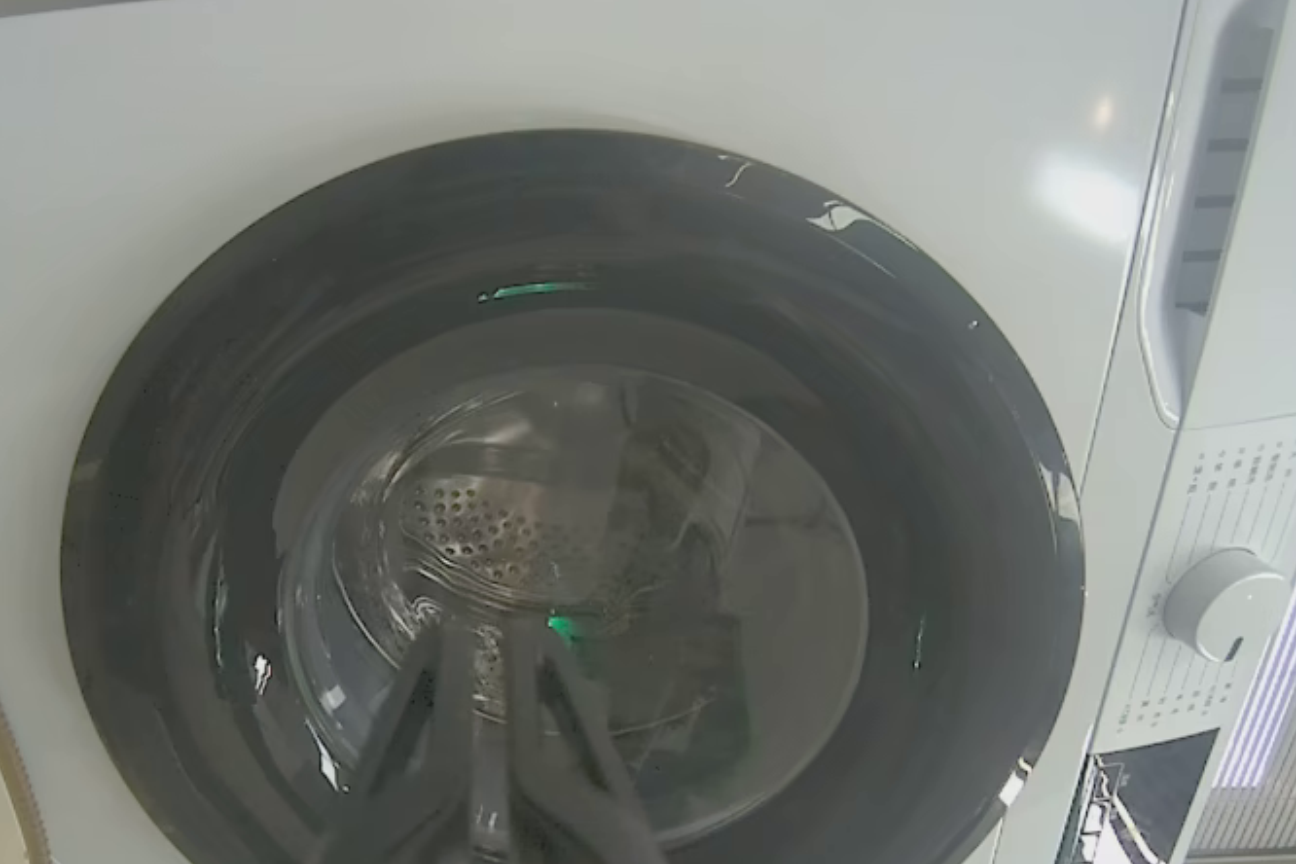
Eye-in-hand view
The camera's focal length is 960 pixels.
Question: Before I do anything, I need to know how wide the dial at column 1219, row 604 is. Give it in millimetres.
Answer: ~52 mm

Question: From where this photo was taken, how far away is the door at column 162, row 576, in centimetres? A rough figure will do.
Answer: ~44 cm

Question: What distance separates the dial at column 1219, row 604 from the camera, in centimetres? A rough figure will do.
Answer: ~43 cm

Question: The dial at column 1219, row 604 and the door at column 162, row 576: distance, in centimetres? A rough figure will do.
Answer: ~48 cm

